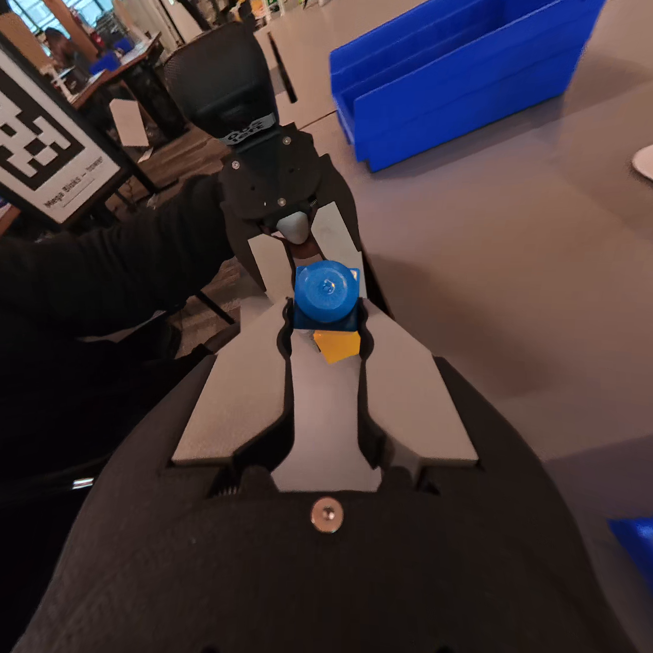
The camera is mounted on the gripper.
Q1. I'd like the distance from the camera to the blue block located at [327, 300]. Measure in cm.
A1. 11 centimeters.

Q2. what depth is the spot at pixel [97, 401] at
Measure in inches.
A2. 14 inches.

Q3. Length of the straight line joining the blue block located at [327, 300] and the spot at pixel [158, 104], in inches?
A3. 184 inches.

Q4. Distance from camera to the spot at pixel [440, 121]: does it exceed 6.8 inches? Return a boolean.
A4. True

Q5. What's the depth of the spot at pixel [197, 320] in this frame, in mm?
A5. 1583 millimeters.

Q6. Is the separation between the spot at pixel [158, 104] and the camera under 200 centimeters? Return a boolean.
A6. False

